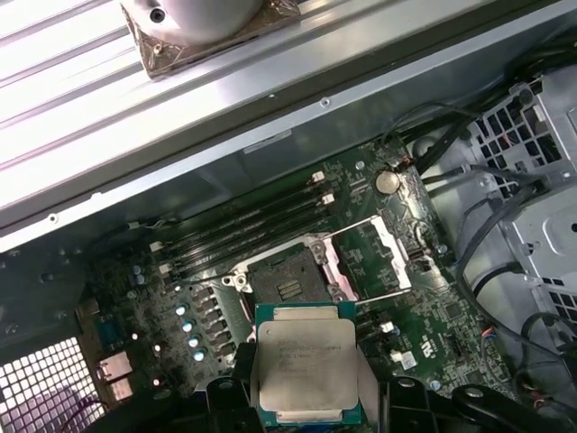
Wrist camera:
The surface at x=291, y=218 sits 31.1 cm from the camera.
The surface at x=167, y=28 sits 32.3 cm from the camera.
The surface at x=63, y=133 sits 34.9 cm from the camera.
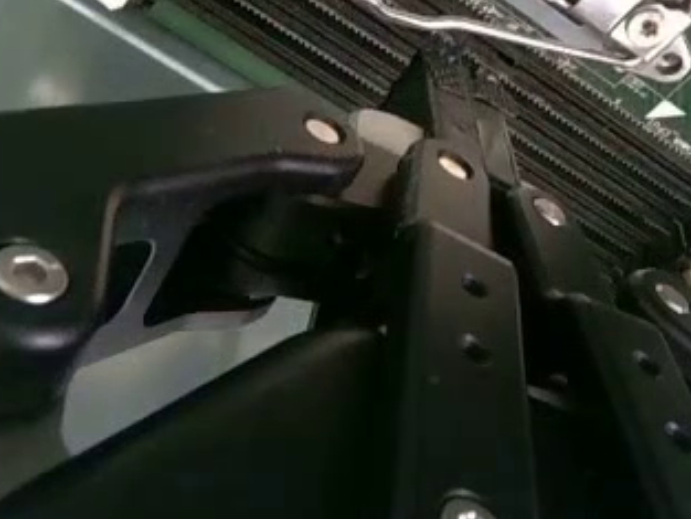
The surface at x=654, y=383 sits 9.1 cm from the camera.
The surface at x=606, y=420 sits 8.6 cm from the camera.
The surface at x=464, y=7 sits 18.1 cm from the camera.
